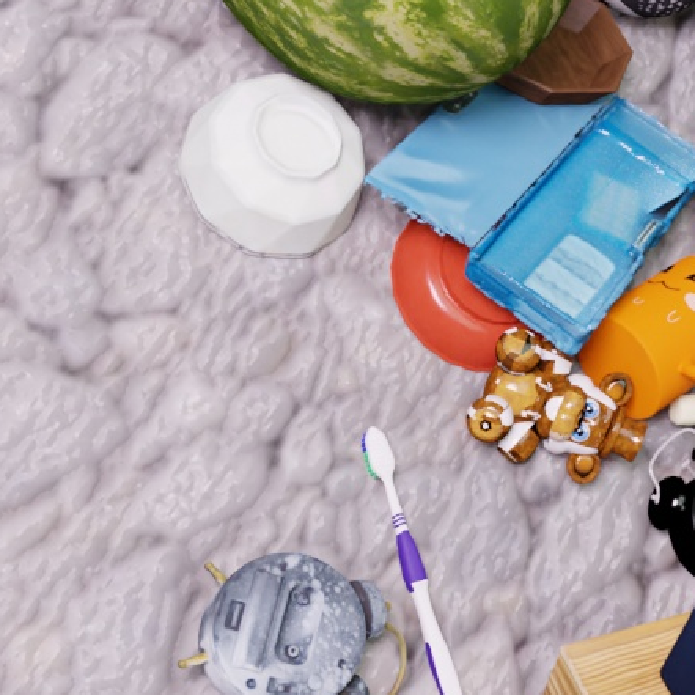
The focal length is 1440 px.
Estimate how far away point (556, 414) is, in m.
0.896
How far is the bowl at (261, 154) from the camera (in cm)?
89.1
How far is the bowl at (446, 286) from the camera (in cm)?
94.7
